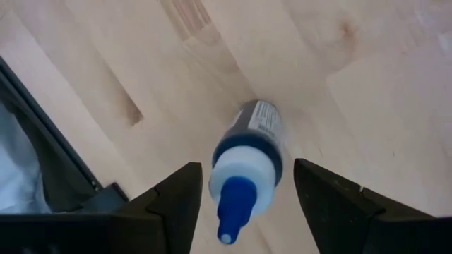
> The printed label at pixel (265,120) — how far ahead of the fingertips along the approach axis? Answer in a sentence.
Measured along the approach axis, the fingertips are short of the printed label at pixel (265,120) by 21 millimetres.
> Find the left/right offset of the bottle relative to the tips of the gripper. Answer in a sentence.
The lateral shift required before the jaws line up with the bottle is 3 millimetres to the left.
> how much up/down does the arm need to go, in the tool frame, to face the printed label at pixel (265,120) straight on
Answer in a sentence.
On the wrist cam picture, the printed label at pixel (265,120) is away from where the fingers aim, vertically, by 17 millimetres up.
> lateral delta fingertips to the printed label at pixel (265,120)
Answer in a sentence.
With respect to the gripper tips, the lateral displacement of the printed label at pixel (265,120) is 10 millimetres to the right.
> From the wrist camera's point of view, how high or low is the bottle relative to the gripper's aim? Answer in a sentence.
In the tool frame, the up-or-down offset from the tool line to the bottle is 17 millimetres up.
